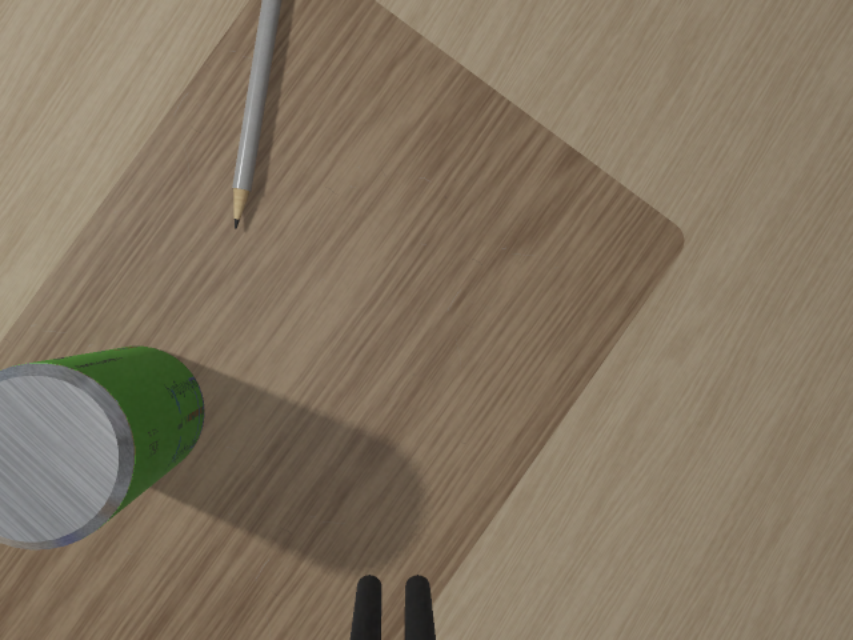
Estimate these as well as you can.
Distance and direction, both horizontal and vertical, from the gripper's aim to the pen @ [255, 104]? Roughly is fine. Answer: Slide 7 centimeters to the left and 16 centimeters up.
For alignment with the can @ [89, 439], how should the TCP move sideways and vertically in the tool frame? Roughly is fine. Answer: Needs 11 centimeters to the left and 2 centimeters up to point at the can @ [89, 439].
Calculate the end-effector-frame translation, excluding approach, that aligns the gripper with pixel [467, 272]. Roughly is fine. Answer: Shift 4 centimeters to the right and 8 centimeters up.
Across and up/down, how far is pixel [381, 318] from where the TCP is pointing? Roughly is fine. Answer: Translate 1 centimeter to the left and 5 centimeters up.
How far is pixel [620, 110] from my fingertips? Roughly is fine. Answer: 32 centimeters away.
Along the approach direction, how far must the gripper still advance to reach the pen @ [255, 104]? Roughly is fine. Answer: 23 centimeters along the approach axis.
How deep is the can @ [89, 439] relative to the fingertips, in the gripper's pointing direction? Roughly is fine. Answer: About 11 centimeters.
